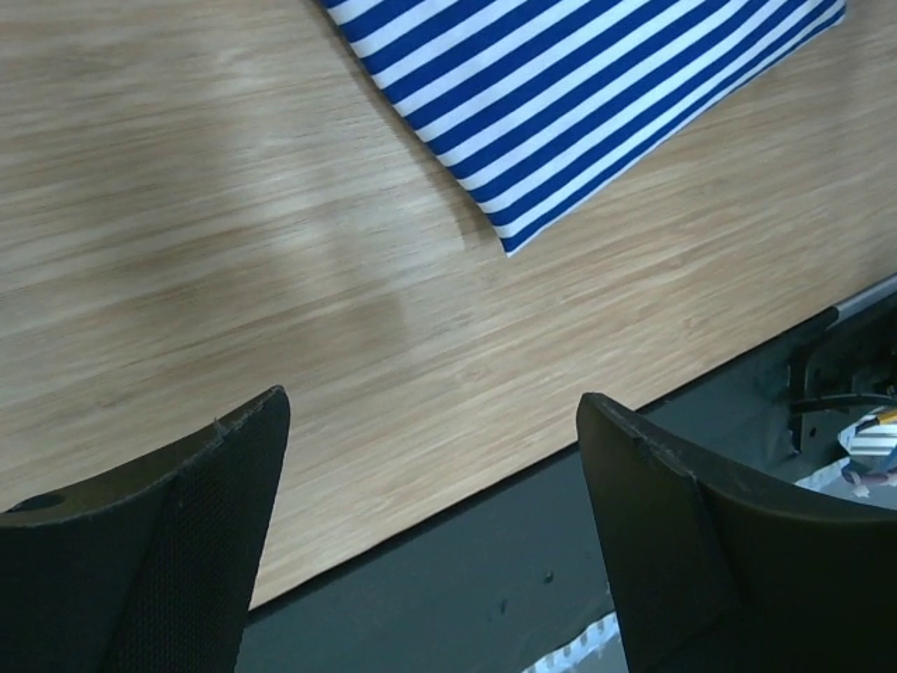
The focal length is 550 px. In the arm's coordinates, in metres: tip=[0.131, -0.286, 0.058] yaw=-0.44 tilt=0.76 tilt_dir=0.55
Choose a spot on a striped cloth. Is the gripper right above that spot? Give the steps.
Striped cloth: at (537, 98)
Spot straight below the gripper: (375, 360)
Gap right in the picture ≈ 0.050 m
Gap up in the picture ≈ 0.084 m
Picture right, in the arm's axes = (cos(yaw), sin(yaw)) = (cos(-0.44), sin(-0.44)) = (0.905, -0.426)
Picture up, in the arm's axes = (-sin(yaw), cos(yaw)) = (0.426, 0.905)
Move = gap right × picture right + gap up × picture up = 0.050 × (0.905, -0.426) + 0.084 × (0.426, 0.905) = (0.081, 0.055) m
New position = tip + move = (0.131, -0.286) + (0.081, 0.055) = (0.212, -0.231) m
Distance to move = √(0.081² + 0.055²) = 0.098 m
Lined up (within 0.02 m)? 0.098 ≥ 0.02, so no
